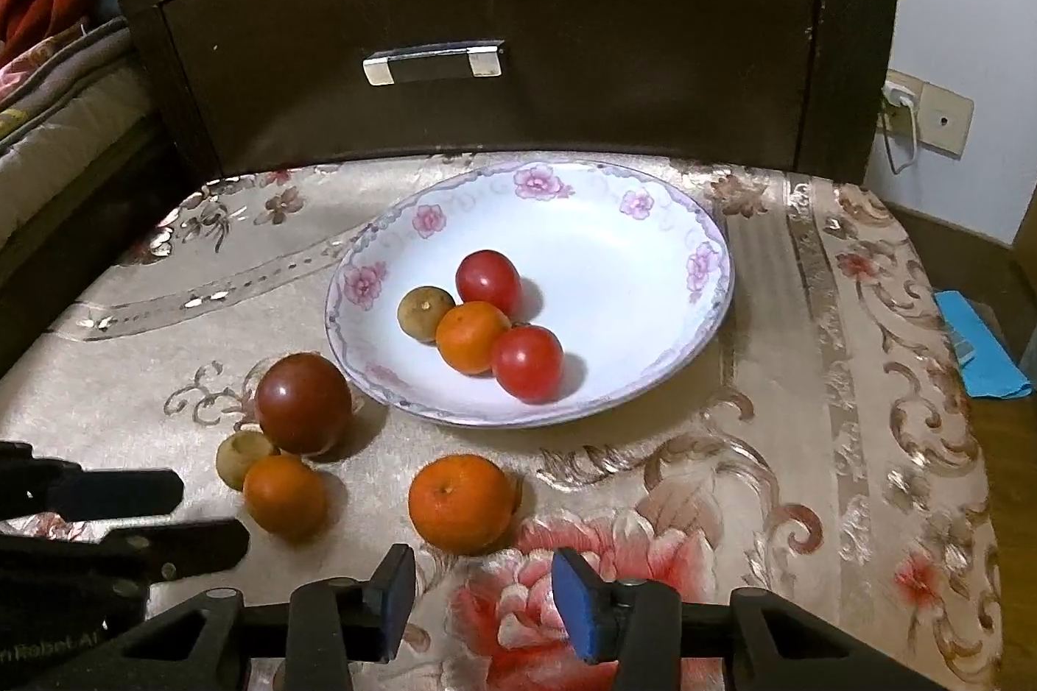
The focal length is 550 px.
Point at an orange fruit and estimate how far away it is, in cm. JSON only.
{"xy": [459, 500], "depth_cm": 17.2}
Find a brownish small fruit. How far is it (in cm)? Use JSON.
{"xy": [304, 397], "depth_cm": 20.4}
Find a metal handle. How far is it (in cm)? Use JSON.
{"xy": [435, 61], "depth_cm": 26.9}
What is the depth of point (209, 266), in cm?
33.3
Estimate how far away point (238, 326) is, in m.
0.288
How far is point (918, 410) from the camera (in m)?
0.179
